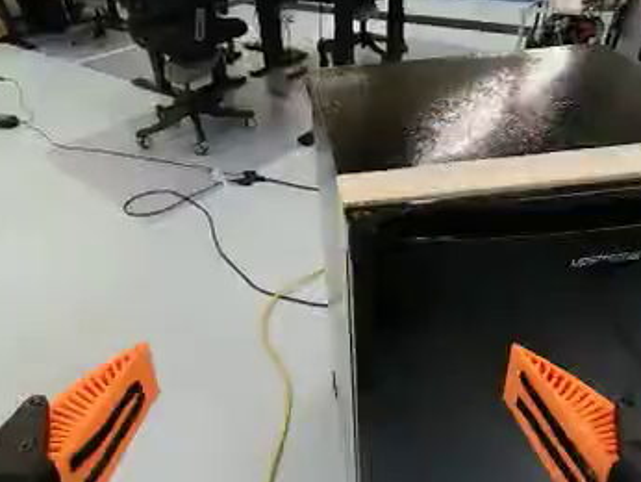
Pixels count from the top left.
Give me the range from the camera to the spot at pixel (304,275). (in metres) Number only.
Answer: 1.473
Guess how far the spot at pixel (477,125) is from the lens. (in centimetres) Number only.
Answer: 47.6
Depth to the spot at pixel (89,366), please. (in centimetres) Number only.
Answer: 123.7
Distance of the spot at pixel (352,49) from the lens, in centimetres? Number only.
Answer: 227.4
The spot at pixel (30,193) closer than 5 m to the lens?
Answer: yes
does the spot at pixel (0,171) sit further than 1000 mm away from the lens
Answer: yes
